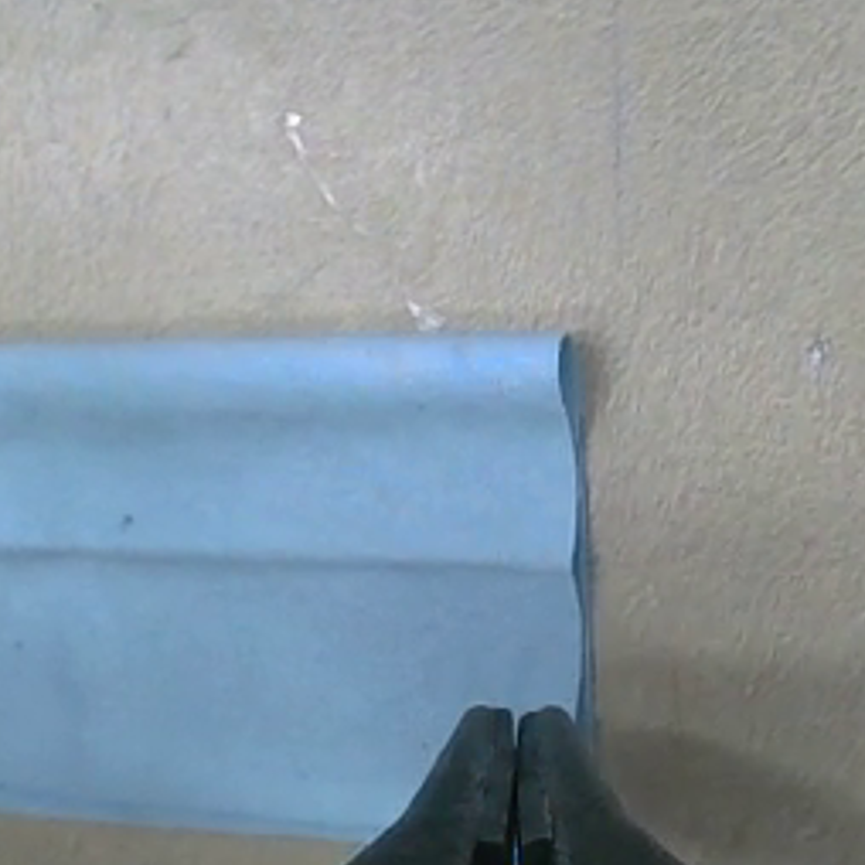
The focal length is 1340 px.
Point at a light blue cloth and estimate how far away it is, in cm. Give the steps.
Location: (168, 584)
Edges: (101, 344), (112, 820)
Size in the image = sqrt((112 - 101)**2 + (820 - 344)**2) = 476 px
True size ~ 6.7 cm
Distance = focal length * true size / size in the image = 1340 * 6.7 / 476 = 18.9 cm
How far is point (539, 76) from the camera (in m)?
0.149
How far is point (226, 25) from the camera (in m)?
0.157
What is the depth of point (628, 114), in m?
0.148
